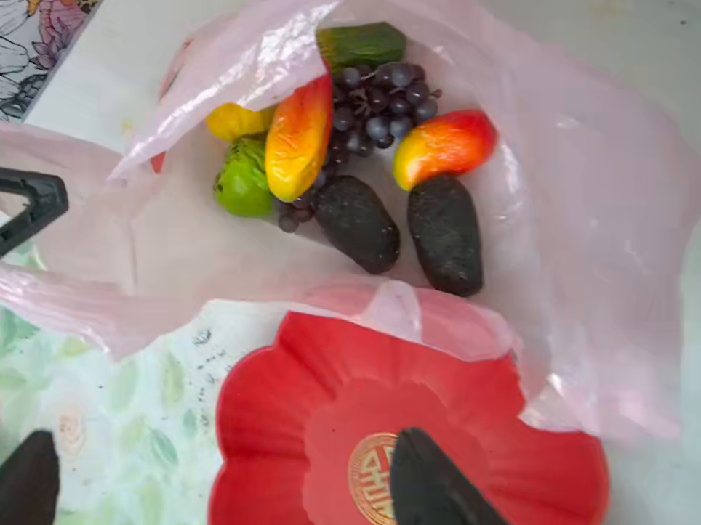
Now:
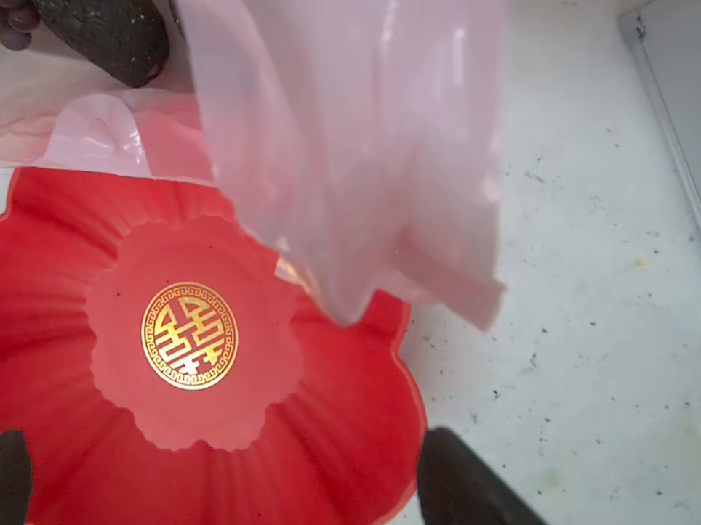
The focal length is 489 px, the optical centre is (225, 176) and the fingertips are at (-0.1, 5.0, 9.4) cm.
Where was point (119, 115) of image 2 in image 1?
[410, 296]
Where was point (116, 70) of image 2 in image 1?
[363, 259]
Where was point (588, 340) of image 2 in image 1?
out of view
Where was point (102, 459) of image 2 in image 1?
out of view
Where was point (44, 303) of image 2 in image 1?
[278, 423]
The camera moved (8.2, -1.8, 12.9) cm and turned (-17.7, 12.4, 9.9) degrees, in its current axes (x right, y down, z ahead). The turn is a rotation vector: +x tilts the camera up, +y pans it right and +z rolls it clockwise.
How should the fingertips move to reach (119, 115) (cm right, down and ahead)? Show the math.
In image 1: (410, 296)
Lens distortion: small
Corrected for the turn = (410, 296) rotated by (17.7, -12.4, -9.9) degrees = (298, 118)
Parallax in x = 298 - 119 = 179 px
Pixels from centre = 298 - 225 = 73 px
Depth = (focal length × move right - pixels from centre × move ahead) / parallax = (489 × 8.2 - 73 × 12.9) / 179 = (4009.8 - 941.7) / 179 = 3068.1 / 179 = 17.1 cm
Right of the camera = (x - centre x) × depth / focal length = (119 - 225) × 17.1 / 489 = -3.7 cm
Down from the camera = (y - centre y) × depth / focal length = (115 - 176) × 17.1 / 489 = -2.1 cm
Offset = (right, down, depth) - fingertips = (-3.7, -2.1, 17.1) - (-0.1, 5.0, 9.4) = (-3.6, -7.1, 7.7) cm
If I closed now, would that point be between the fingertips? no
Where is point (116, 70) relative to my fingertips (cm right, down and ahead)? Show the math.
In image 1: (363, 259)
Lens distortion: small
Corrected for the turn = (363, 259) rotated by (17.7, -12.4, -9.9) degrees = (252, 91)
Parallax in x = 252 - 116 = 136 px
Pixels from centre = 252 - 225 = 27 px
Depth = (focal length × move right - pixels from centre × move ahead) / parallax = (489 × 8.2 - 27 × 12.9) / 136 = (4009.8 - 348.3) / 136 = 3661.5 / 136 = 26.9 cm
Right of the camera ≈ -6.0 cm
Down from the camera ≈ -5.4 cm
Offset = (right, down, depth) - fingertips = (-6.0, -5.4, 26.9) - (-0.1, 5.0, 9.4) = (-5.9, -10.4, 17.5) cm
If I closed now, would that point be between the fingertips? no
